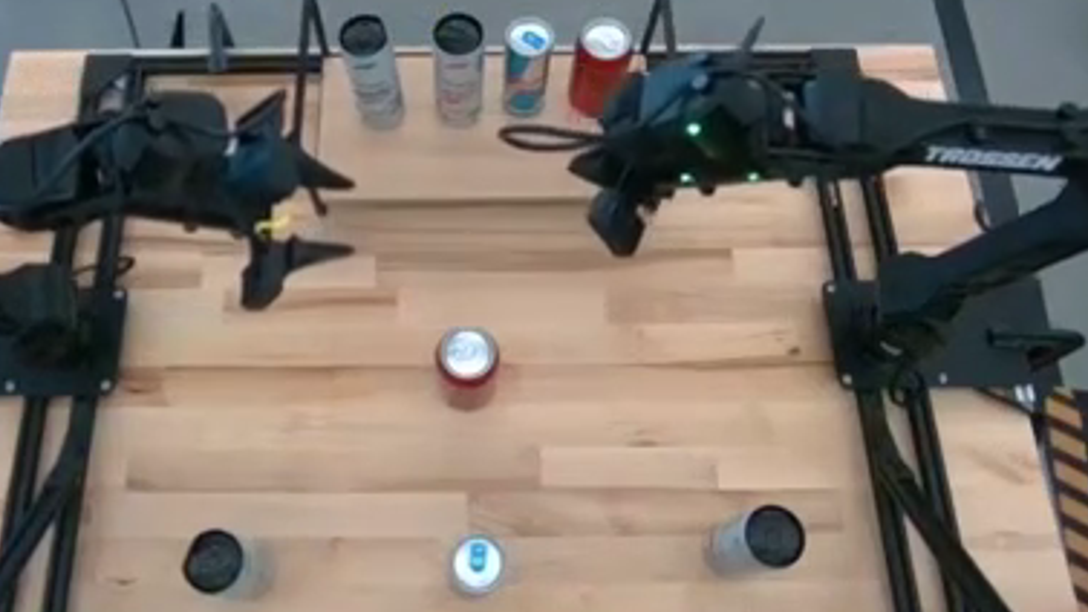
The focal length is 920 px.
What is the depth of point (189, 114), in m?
0.690
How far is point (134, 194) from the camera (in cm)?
73.0
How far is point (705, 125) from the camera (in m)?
0.666
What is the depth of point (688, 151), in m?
0.742
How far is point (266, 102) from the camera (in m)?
0.819
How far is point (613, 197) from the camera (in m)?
0.754
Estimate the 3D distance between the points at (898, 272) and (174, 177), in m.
0.689
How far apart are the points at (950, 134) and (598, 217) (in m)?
0.263
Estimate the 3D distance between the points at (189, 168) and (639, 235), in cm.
36.5
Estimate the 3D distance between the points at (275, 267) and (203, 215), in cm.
7.5
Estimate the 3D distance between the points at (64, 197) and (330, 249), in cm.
22.3
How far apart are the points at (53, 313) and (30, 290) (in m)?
0.032
